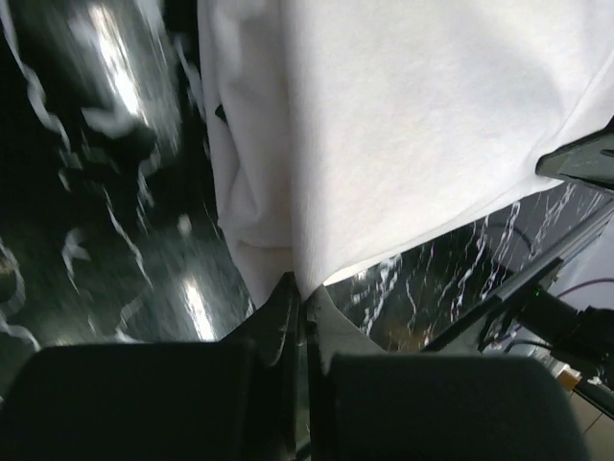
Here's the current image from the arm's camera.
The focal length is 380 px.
Please tell me the depth of point (303, 292) as seen from the camera. 12.0 cm
Please tell me the depth of point (491, 66) as seen from the camera. 18.4 cm
Please tell me the depth of point (190, 185) as seen from the camera. 14.1 cm
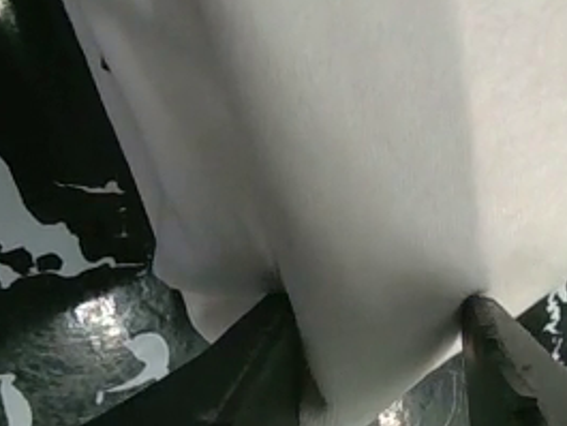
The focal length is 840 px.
Please tell me the depth of point (296, 266) as seen from the camera. 14.2 cm
Please tell me the depth of point (174, 213) as seen from the camera. 14.6 cm
Please tell me the depth of point (508, 422) as seen from the camera. 10.1 cm
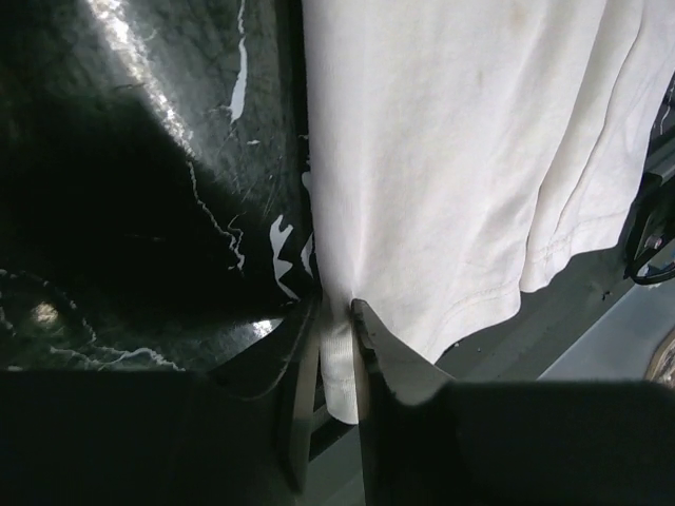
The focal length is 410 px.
Please tell me the depth of point (222, 194) as seen from the camera. 11.4 cm
Please tell me the depth of point (278, 260) as seen from the camera. 13.5 cm
Please tell me the depth of point (346, 319) as seen from the camera. 15.6 cm
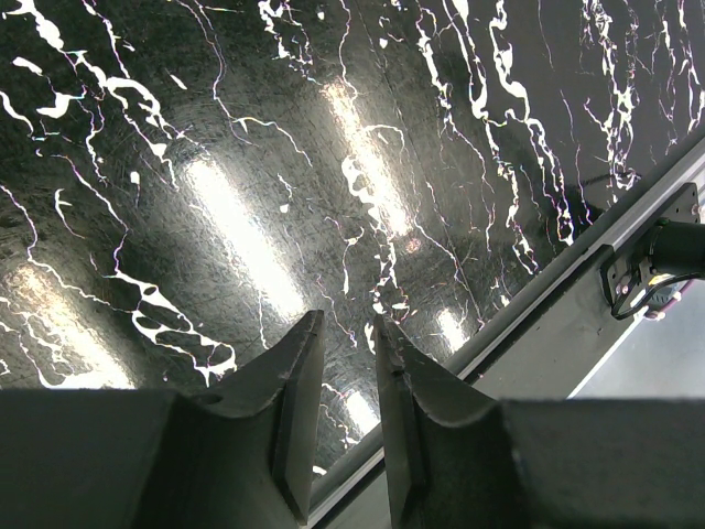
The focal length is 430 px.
Please tell me the depth of point (499, 320) as seen from the camera. 41.3 cm
Please tell me the depth of point (392, 358) as seen from the camera. 10.3 cm
Please tell me the depth of point (642, 217) as seen from the camera. 50.3 cm
